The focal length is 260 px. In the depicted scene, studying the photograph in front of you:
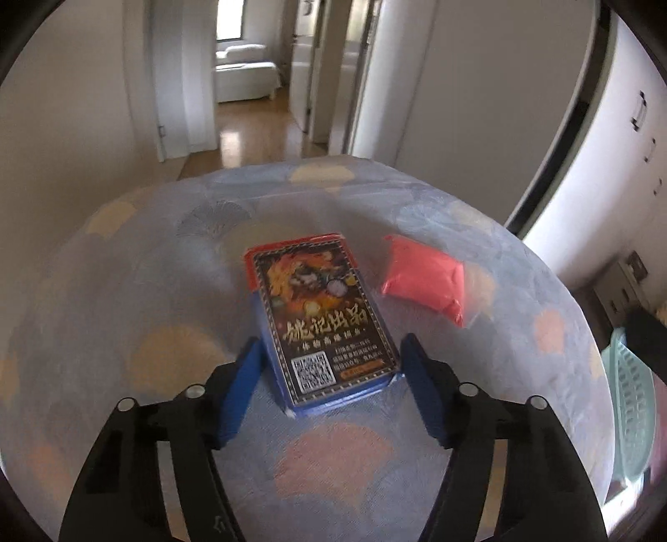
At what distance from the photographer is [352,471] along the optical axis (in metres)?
0.095

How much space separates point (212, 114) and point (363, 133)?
1.492m

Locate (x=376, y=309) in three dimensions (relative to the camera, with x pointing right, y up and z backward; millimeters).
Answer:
(21, -16, -124)

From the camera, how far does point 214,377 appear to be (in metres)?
0.081

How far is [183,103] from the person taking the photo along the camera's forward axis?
135.8 centimetres

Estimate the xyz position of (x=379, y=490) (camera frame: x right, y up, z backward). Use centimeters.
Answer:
(2.2, -10.4, -9.0)

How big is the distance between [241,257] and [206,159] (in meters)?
1.997

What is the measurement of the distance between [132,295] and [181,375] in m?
0.066

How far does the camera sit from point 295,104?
222.4 centimetres

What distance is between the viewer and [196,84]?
1.283 metres

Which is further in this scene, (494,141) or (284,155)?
(284,155)

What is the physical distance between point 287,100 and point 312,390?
338.3 centimetres

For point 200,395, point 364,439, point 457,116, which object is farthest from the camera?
point 457,116

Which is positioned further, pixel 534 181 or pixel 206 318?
pixel 534 181

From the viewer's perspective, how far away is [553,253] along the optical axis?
60.2 cm

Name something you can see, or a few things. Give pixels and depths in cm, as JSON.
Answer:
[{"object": "card box", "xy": [321, 316], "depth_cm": 11.8}, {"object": "red packet", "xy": [425, 279], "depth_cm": 14.2}]

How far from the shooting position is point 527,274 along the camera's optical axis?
190 mm

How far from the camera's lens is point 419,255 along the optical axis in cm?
15.1
